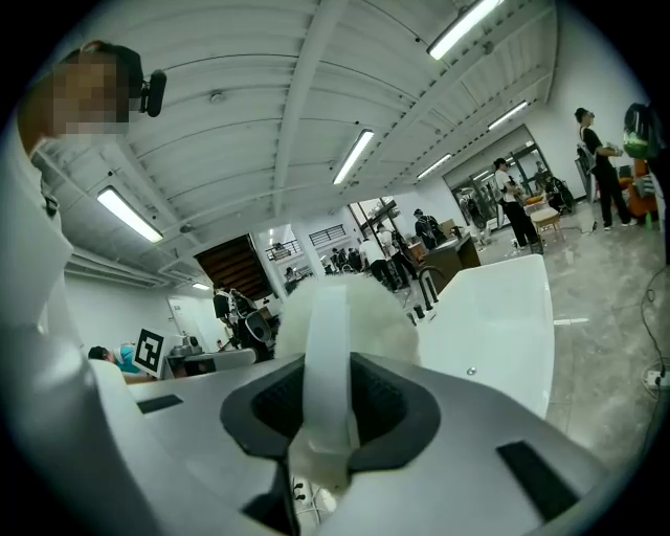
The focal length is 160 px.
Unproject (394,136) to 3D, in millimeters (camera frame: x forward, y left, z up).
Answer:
(2148, -1020, 2436)

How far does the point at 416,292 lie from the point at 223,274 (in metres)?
4.308

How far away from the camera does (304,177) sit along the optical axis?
2.583 meters

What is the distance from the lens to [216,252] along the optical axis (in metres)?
3.053

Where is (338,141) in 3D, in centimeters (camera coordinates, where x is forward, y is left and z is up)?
(203.7, -4.7, 209.3)

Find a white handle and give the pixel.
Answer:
[327,357]

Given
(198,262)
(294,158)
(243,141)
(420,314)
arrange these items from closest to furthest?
(420,314), (243,141), (294,158), (198,262)

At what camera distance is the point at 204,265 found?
9.837 feet

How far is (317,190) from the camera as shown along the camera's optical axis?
3200 mm

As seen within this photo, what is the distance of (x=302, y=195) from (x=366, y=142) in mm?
1739

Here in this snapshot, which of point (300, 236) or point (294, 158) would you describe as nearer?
point (294, 158)

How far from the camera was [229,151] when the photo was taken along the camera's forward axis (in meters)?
1.360

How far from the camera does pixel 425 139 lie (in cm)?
262.6

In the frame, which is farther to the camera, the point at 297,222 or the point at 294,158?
the point at 297,222

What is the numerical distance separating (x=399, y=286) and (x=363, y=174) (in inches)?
108.12

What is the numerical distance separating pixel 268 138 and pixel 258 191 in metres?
1.016

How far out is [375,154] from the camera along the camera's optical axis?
2.632 meters

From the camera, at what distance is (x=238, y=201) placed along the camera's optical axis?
2.086 metres
